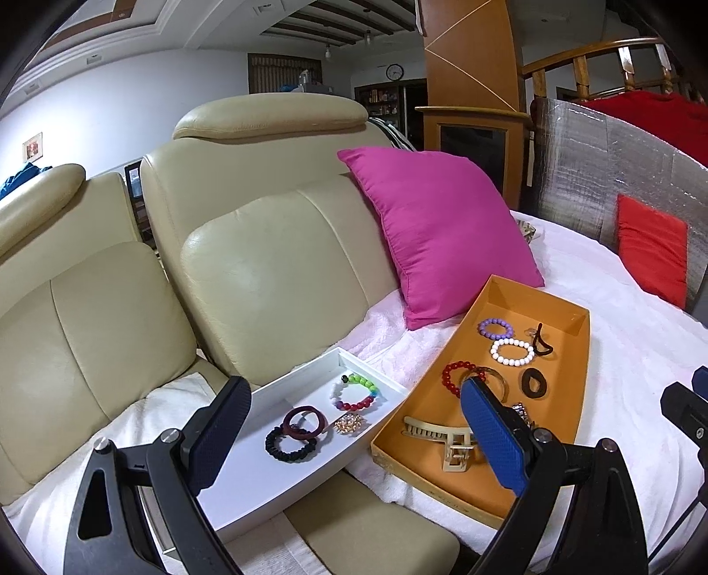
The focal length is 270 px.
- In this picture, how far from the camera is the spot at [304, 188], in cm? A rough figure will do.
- about 46 centimeters
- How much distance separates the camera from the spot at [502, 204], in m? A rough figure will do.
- about 0.51 meters
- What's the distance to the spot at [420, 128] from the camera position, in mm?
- about 3680 millimeters
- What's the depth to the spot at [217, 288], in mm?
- about 361 millimeters
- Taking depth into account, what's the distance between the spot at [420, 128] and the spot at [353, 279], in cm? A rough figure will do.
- about 444 centimeters
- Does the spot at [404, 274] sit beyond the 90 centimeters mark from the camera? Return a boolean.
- false
